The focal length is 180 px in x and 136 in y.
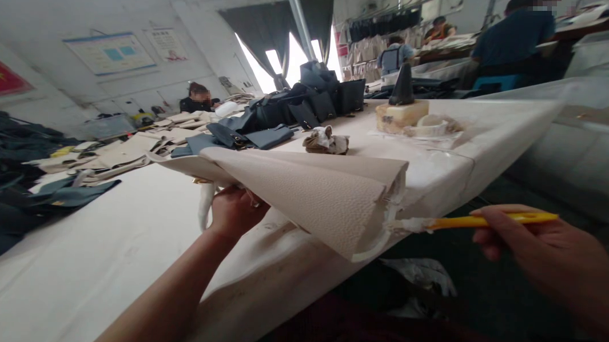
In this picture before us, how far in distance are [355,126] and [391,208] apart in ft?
1.806

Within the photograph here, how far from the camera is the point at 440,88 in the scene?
1.120 m

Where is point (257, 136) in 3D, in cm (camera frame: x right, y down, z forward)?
(-21.8, -21.7, 82.7)

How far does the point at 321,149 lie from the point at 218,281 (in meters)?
0.403

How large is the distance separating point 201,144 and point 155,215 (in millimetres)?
433

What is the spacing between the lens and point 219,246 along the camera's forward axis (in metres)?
0.251

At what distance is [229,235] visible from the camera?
25.5cm

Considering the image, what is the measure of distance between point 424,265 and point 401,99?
0.949 metres

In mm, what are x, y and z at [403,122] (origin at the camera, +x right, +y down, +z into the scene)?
(301, -199, 556)

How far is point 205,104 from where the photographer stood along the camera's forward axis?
2.444 meters

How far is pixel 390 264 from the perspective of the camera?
892 millimetres

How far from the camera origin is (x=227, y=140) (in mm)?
805

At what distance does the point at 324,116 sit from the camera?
0.898 metres

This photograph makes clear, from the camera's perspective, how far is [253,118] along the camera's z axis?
3.349 feet

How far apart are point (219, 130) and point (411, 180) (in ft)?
2.623

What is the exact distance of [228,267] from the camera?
1.051 feet

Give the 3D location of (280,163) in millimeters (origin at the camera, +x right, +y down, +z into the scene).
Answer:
(-23, -10, 171)
